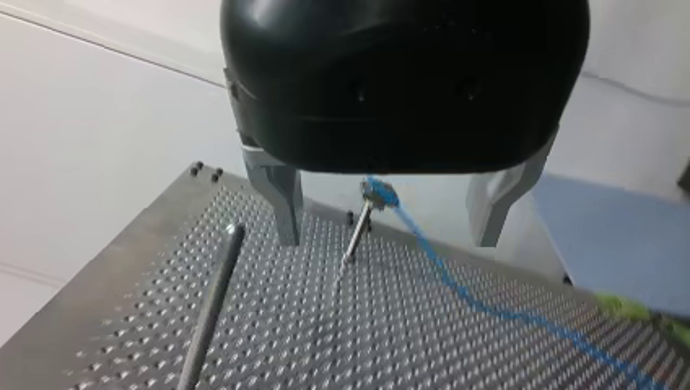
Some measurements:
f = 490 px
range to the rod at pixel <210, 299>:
291 millimeters
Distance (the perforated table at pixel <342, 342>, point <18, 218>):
1198 millimeters
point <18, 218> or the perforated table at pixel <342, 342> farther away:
point <18, 218>
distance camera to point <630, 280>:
925 millimeters
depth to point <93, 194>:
1275 millimeters
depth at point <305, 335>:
471 millimeters
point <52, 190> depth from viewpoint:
1272 millimeters
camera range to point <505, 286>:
737 millimeters
